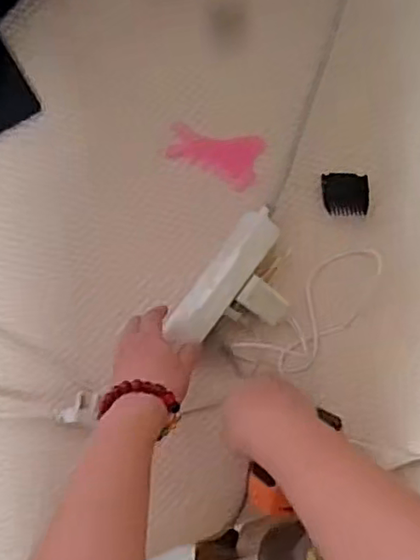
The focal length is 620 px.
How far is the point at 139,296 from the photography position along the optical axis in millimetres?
683

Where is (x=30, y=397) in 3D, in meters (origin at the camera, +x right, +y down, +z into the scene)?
(-0.185, 0.121, 0.642)

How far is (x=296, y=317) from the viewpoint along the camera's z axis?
68.4cm

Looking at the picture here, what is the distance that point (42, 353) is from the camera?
656 mm

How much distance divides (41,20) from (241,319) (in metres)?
0.373

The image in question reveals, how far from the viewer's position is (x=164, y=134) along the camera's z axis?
675mm

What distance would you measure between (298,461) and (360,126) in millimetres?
400

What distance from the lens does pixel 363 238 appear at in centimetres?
67.0

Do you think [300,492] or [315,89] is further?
[315,89]

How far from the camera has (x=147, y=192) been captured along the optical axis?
68.2 cm

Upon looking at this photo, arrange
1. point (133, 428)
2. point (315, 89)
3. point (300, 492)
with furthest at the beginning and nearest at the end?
1. point (315, 89)
2. point (133, 428)
3. point (300, 492)

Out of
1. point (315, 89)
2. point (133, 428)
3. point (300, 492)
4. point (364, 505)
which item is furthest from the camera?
point (315, 89)

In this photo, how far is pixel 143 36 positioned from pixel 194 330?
316 mm

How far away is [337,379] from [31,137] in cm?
42.1

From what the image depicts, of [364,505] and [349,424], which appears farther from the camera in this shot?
[349,424]

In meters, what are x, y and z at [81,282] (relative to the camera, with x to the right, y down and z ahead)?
(-0.139, 0.002, 0.671)

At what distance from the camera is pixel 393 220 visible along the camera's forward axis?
665 millimetres

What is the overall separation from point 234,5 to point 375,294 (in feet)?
1.139

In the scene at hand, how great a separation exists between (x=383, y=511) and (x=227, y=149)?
0.452 metres

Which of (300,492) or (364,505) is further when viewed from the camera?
(300,492)

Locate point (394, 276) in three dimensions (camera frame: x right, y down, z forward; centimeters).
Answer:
(20.2, -0.4, 67.0)

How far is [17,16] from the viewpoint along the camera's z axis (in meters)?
0.636

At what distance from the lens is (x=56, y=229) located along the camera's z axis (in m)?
0.668
